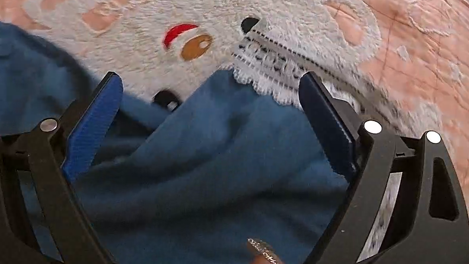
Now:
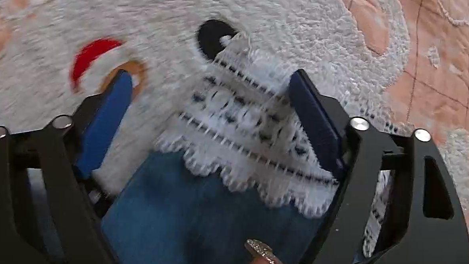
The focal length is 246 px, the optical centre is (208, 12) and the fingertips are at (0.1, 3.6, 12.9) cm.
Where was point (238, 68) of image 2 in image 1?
[261, 32]
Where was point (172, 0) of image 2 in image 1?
[227, 6]
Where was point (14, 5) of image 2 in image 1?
[116, 2]
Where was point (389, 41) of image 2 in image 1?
[363, 38]
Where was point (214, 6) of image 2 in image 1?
[251, 10]
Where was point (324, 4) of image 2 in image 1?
[317, 14]
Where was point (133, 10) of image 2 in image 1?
[204, 10]
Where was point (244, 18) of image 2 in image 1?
[268, 17]
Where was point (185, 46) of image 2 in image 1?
[235, 29]
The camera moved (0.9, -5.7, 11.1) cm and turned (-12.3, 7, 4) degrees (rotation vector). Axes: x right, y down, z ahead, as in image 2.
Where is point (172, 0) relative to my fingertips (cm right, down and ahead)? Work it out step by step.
Match in image 1: (227, 6)
Lens distortion: small
With the camera's turn undone = (227, 6) rotated by (12.3, -7, -4) degrees = (195, -48)
Disparity in y = -48 - 0 = -48 px
Pixels from centre = -48 - 12 = -60 px
Depth = (focal length * move down - pixels from centre * move ahead) / disparity = (246 * (-5.7) - (-60) * 11.1) / (-48) = (-1402.2 - (-666)) / (-48) = -736.2 / (-48) = 15.3 cm
Right of the camera = (x - centre x) * depth / focal length = (172 - 208) * 15.3 / 246 = -2.2 cm
Down from the camera = (y - centre y) * depth / focal length = (0 - 12) * 15.3 / 246 = -0.7 cm
From the fingertips = (right, down, depth) - fingertips = (-2.2, -0.7, 15.3) - (0.1, 3.6, 12.9) = (-2.3, -4.3, 2.4) cm
Would closing now pinch that exact spot? no
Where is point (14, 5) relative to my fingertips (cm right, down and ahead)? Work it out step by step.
Match in image 1: (116, 2)
Lens distortion: too large to triangulate
Estimated depth ~ 15.6 cm
Right of the camera ~ -16.0 cm
Down from the camera ~ -0.6 cm
From the fingertips = (right, down, depth) - fingertips = (-16.0, -0.6, 15.6) - (0.1, 3.6, 12.9) = (-16.1, -4.2, 2.7) cm
Would closing now pinch that exact spot? no
